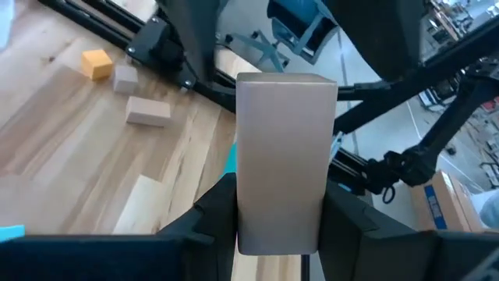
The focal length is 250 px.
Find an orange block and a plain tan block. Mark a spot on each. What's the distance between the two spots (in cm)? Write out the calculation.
Orange block: pixel (96, 59), depth ≈ 37.7 cm
Plain tan block: pixel (148, 112), depth ≈ 38.8 cm
Difference across the image ≈ 10.8 cm
Depth difference = 38.8 − 37.7 = 1.1 cm
Total distance = √(difference across the image² + depth difference²) = √(10.8² + 1.1²) = 10.9 cm
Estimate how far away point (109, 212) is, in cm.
32.1
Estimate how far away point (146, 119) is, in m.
0.395
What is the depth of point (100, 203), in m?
0.320
